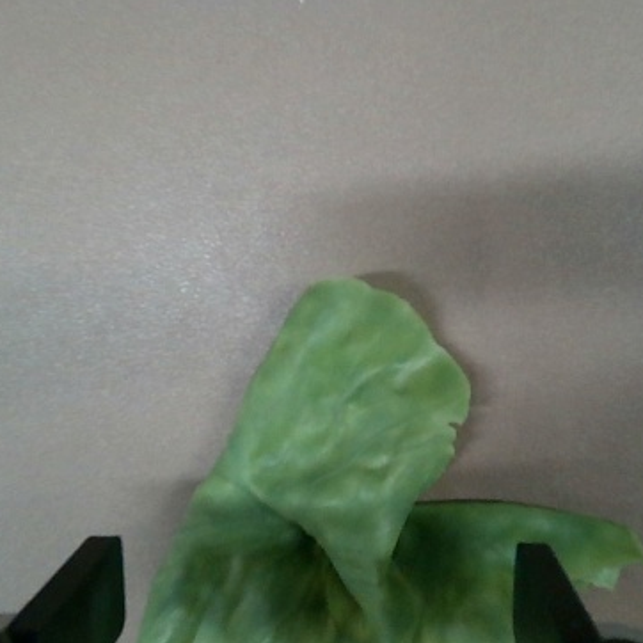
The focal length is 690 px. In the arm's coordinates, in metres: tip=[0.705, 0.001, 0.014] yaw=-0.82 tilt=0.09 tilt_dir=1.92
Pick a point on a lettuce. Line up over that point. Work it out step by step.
Lettuce: pixel (340, 485)
Going straight down, the gripper lands at: (322, 567)
Offset right in the picture ~ 0.006 m
Offset up in the picture ~ 0.022 m
Picture right, in the arm's axes = (cos(yaw), sin(yaw)) = (cos(-0.82), sin(-0.82)) = (0.682, -0.731)
Picture up, in the arm's axes = (-sin(yaw), cos(yaw)) = (0.731, 0.682)
Move = offset right * picture right + offset up * picture up = 0.006 * (0.682, -0.731) + 0.022 * (0.731, 0.682) = (0.020, 0.011) m
Target = tip + move = (0.705, 0.001) + (0.020, 0.011) = (0.725, 0.012) m
Length of the move = sqrt(0.020**2 + 0.011**2) = 0.023 m
Lined up before the move (within 0.02 m)? 0.023 >= 0.02, so no
